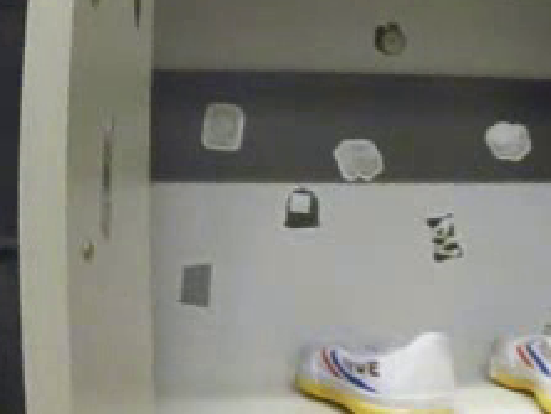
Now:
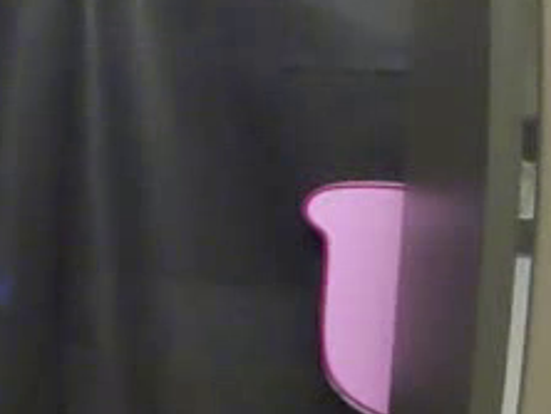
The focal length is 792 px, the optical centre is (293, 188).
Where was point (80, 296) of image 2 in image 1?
out of view
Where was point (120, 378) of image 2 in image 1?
out of view
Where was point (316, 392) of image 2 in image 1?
hidden
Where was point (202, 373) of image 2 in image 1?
[11, 324]
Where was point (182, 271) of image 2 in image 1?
out of view
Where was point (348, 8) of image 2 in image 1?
hidden
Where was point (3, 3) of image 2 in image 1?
out of view
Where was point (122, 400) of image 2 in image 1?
out of view
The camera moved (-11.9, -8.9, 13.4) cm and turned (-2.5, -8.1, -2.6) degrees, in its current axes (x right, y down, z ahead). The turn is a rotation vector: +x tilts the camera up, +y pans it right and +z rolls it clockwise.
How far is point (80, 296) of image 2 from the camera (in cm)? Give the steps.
Same point in image 1: out of view, so can't triangulate
Depth ~ 78.8 cm
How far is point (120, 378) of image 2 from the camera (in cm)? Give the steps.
Same point in image 1: out of view, so can't triangulate
Depth ~ 80.7 cm
